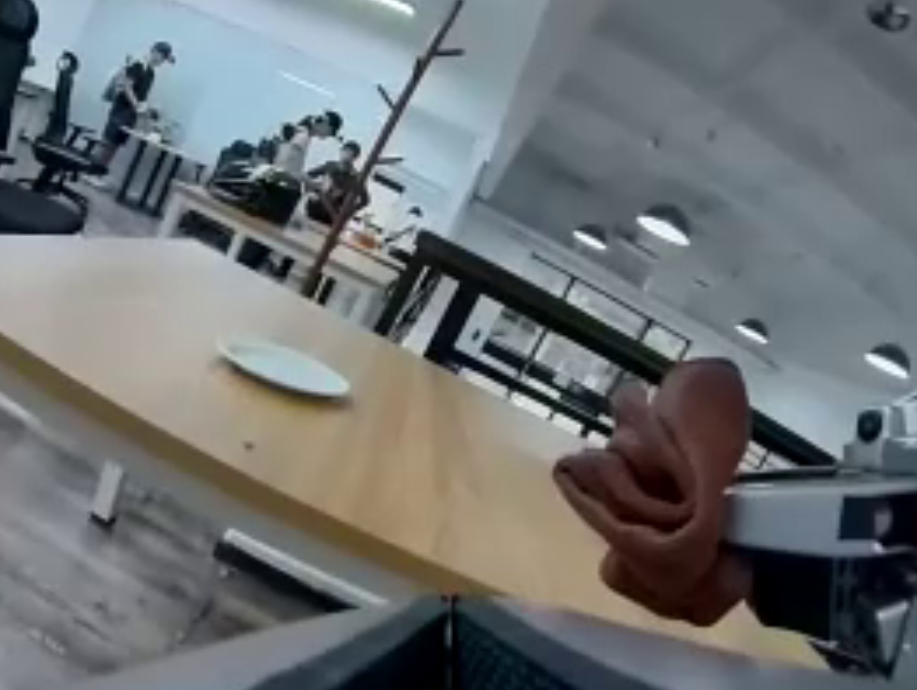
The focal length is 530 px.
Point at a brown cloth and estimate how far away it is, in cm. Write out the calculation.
Pixel: (652, 492)
Opposite edges: (561, 487), (722, 490)
Size in the image = √((722 - 561)² + (490 - 487)²) = 161 px
Physical size ≈ 6.3 cm
Distance from the camera = focal length · physical size / size in the image = 530 · 6.3 / 161 = 20.7 cm
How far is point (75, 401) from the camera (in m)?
0.37
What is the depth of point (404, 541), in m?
0.41
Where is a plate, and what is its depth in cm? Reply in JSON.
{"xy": [246, 362], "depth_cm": 59.2}
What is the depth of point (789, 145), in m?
4.26
